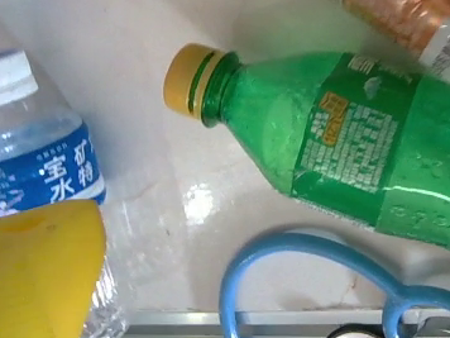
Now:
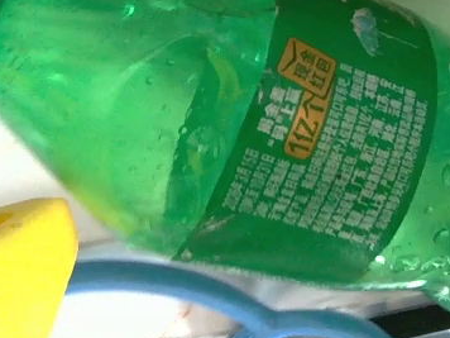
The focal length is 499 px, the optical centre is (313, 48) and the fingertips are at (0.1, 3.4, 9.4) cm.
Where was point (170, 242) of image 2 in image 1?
[287, 185]
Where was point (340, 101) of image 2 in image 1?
[348, 119]
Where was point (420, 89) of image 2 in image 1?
[395, 114]
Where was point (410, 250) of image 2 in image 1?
[399, 202]
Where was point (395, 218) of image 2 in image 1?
[382, 179]
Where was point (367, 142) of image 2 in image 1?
[362, 138]
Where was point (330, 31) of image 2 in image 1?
[349, 88]
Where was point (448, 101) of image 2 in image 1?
[413, 120]
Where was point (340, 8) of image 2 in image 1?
[361, 77]
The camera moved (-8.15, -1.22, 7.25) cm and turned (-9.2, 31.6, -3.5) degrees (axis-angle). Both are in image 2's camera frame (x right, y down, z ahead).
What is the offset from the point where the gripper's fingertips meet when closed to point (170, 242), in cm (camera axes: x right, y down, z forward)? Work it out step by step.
In image 1: (287, 185)
Lens distortion: small
Corrected for the turn = (287, 185) rotated by (9.2, -31.6, 3.5) degrees = (-33, 108)
Parallax in x = -33 − 170 = -203 px
Pixels from centre = -33 − 313 = -346 px
Depth = (focal length × move right − pixels from centre × move ahead) ÷ parallax = (499 × (-8.15) − (-346) × 7.25) ÷ (-203) = (-4066.85 − (-2508.5)) ÷ (-203) = -1558.35 ÷ (-203) = 7.7 cm
Right of the camera = (x − centre x) × depth ÷ focal length = (170 − 313) × 7.7 ÷ 499 = -2.2 cm
Down from the camera = (y − centre y) × depth ÷ focal length = (242 − 48) × 7.7 ÷ 499 = 3.0 cm
Offset = (right, down, depth) − fingertips = (-2.2, 3.0, 7.7) − (0.1, 3.4, 9.4) = (-2.3, -0.4, -1.7) cm
Between the fingers? maybe
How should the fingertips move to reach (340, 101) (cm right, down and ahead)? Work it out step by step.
In image 1: (348, 119)
Lens distortion: small
Corrected for the turn = (348, 119) rotated by (9.2, -31.6, 3.5) degrees = (50, 33)
Parallax in x = 50 − 340 = -290 px
Pixels from centre = 50 − 313 = -263 px
Depth = (focal length × move right − pixels from centre × move ahead) ÷ parallax = (499 × (-8.15) − (-263) × 7.25) ÷ (-290) = (-4066.85 − (-1906.75)) ÷ (-290) = -2160.1 ÷ (-290) = 7.4 cm
Right of the camera = (x − centre x) × depth ÷ focal length = (340 − 313) × 7.4 ÷ 499 = 0.4 cm
Down from the camera = (y − centre y) × depth ÷ focal length = (101 − 48) × 7.4 ÷ 499 = 0.8 cm
Offset = (right, down, depth) − fingertips = (0.4, 0.8, 7.4) − (0.1, 3.4, 9.4) = (0.3, -2.6, -2.0) cm
Between the fingers? no
